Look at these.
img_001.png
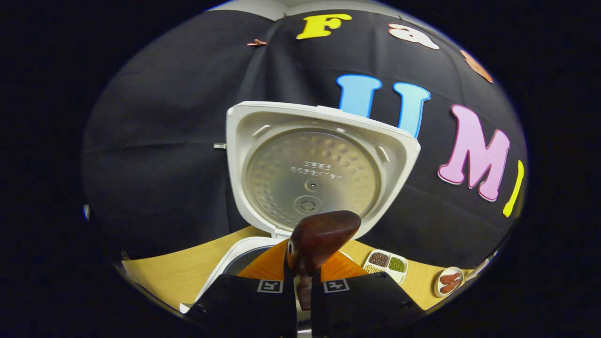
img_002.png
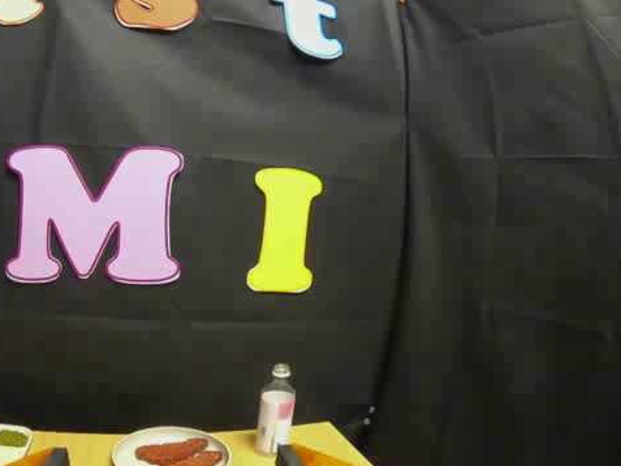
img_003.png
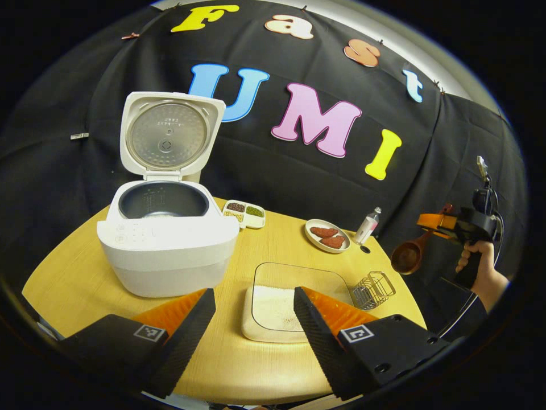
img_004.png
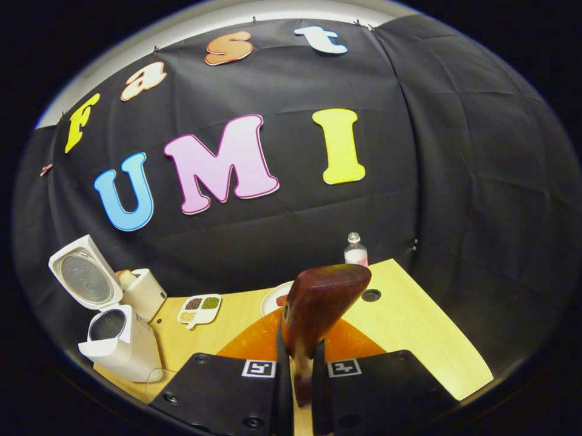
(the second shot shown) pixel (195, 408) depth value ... 82.1 centimetres.
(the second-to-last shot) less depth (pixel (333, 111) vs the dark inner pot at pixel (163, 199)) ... The dark inner pot at pixel (163, 199).
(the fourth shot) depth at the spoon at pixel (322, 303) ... 6.5 centimetres.
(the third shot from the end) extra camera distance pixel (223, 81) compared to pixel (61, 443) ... 36.7 centimetres.
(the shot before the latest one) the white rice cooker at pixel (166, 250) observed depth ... 19.9 centimetres.
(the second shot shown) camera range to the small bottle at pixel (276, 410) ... 65.3 centimetres.
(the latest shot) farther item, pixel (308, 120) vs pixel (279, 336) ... Pixel (308, 120).
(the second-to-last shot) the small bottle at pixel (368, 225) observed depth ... 67.7 centimetres.
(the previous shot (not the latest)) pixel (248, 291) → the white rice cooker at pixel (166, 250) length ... 22.6 centimetres.
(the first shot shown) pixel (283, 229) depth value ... 23.8 centimetres.
